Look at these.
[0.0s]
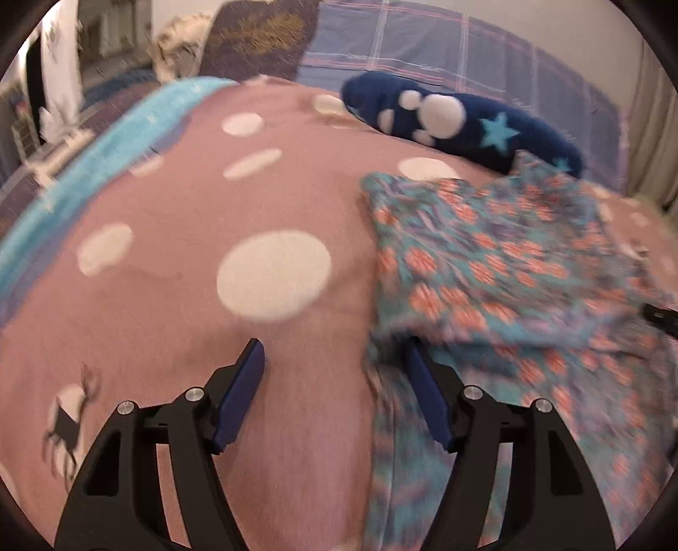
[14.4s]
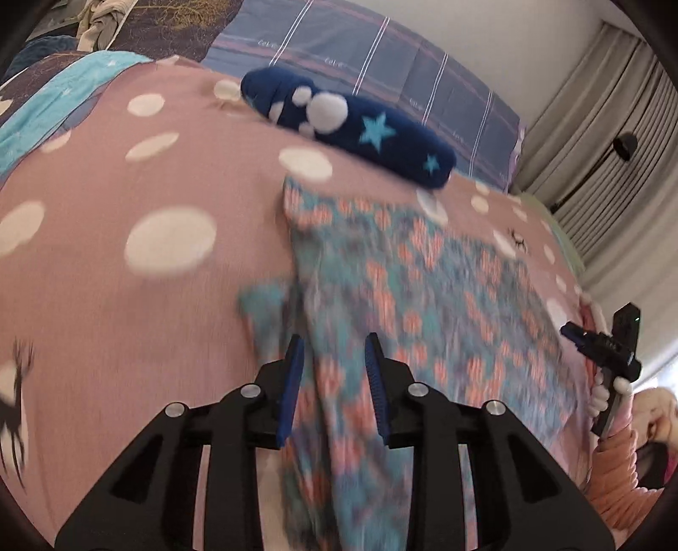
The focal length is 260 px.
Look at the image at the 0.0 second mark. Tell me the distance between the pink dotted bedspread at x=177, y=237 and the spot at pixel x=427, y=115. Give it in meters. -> 0.314 m
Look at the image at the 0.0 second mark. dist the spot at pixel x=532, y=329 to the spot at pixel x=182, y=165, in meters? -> 0.395 m
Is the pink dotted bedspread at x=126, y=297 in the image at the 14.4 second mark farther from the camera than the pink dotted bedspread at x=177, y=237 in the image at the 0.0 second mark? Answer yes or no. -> no
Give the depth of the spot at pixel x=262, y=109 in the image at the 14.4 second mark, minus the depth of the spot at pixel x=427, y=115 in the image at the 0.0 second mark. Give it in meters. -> 0.063 m
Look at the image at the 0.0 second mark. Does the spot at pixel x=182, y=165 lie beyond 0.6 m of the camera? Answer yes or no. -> no
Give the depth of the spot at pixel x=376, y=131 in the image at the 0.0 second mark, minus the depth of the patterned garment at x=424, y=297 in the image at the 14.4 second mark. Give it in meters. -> 0.133 m
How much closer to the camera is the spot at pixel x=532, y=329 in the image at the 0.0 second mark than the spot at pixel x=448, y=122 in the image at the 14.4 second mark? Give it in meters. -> 0.756 m
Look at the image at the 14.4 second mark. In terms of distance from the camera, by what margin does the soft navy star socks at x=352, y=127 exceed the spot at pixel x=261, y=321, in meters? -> 0.188 m
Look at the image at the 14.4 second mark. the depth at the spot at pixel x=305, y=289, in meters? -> 0.157 m
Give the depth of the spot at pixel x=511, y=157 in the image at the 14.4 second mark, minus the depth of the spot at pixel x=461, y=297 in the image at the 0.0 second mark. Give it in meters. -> 0.896 m
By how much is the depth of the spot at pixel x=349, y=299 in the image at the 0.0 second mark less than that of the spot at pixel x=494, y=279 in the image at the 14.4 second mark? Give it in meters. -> 0.176 m
